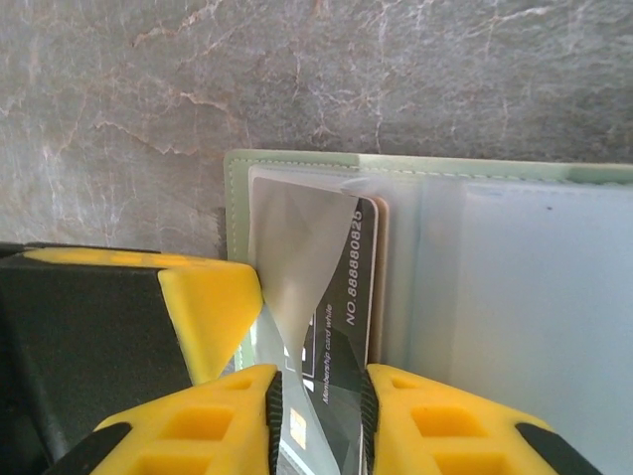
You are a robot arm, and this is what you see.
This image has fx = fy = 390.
> Which is closest to the camera between point <369, 88> and point <249, 108>?
Options: point <249, 108> | point <369, 88>
point <369, 88>
> Which is closest to the camera between point <351, 397> and point <189, 223>?
Options: point <189, 223> | point <351, 397>
point <351, 397>
> Which is closest to the camera between point <354, 258> and point <245, 102>?
Options: point <354, 258> | point <245, 102>
point <354, 258>
> what is distance of the dark credit card near <341, 267> to the camera
Options: 10.3 cm | 7.2 cm | 21.1 cm | 14.7 cm
10.3 cm
> quick q: point <456, 45> farther from cam than the holder near <296, 158>?
Options: Yes | No
No
